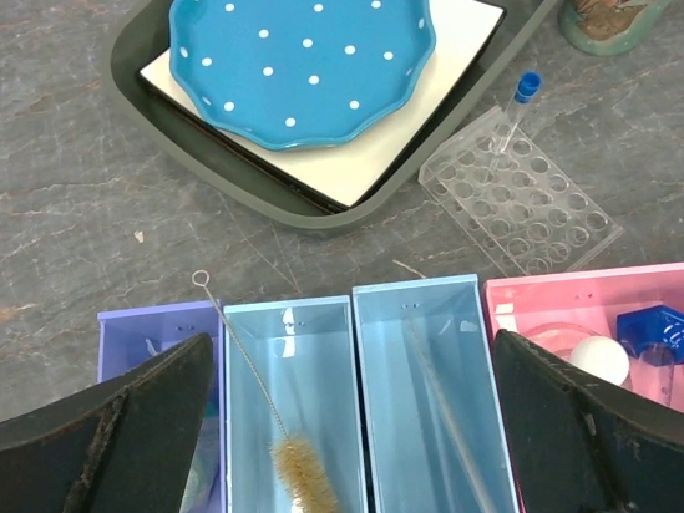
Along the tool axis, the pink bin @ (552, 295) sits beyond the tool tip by 11.3 centimeters.
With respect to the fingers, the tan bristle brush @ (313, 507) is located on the left.
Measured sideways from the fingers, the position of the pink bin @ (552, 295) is 12.7 centimeters to the right.
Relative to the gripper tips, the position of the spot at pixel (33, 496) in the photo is lower.
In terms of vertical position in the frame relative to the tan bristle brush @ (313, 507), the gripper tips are further up.
